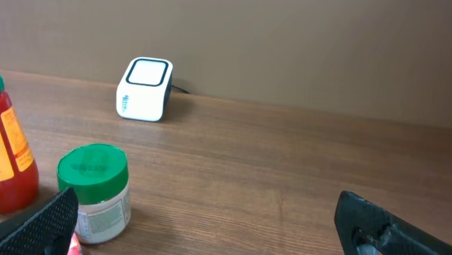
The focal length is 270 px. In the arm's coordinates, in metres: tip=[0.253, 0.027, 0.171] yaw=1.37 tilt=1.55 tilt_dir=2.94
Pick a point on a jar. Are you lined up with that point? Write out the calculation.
Jar: at (92, 169)
Spot straight below the gripper: below the picture
Offset right in the picture ≈ -0.101 m
Offset up in the picture ≈ 0.130 m
Picture right, in the arm's axes = (cos(yaw), sin(yaw)) = (cos(1.37), sin(1.37)) = (0.199, 0.980)
Picture up, in the arm's axes = (-sin(yaw), cos(yaw)) = (-0.980, 0.199)
Move = offset right × picture right + offset up × picture up = -0.101 × (0.199, 0.980) + 0.130 × (-0.980, 0.199) = (-0.147, -0.073) m
Target = tip + move = (0.253, 0.027) + (-0.147, -0.073) = (0.106, -0.046) m
Length of the move = √((-0.147)² + (-0.073)²) = 0.164 m
Lined up (within 0.02 m)? 0.164 ≥ 0.02, so no
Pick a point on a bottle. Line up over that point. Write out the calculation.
Bottle: at (2, 170)
Spot straight below the gripper: below the picture
Offset right in the picture ≈ -0.200 m
Offset up in the picture ≈ 0.144 m
Picture right, in the arm's axes = (cos(yaw), sin(yaw)) = (cos(1.37), sin(1.37)) = (0.199, 0.980)
Picture up, in the arm's axes = (-sin(yaw), cos(yaw)) = (-0.980, 0.199)
Move = offset right × picture right + offset up × picture up = -0.200 × (0.199, 0.980) + 0.144 × (-0.980, 0.199) = (-0.181, -0.167) m
Target = tip + move = (0.253, 0.027) + (-0.181, -0.167) = (0.072, -0.140) m
Length of the move = √((-0.181)² + (-0.167)²) = 0.246 m
Lined up before moving (within 0.02 m)? 0.246 ≥ 0.02, so no
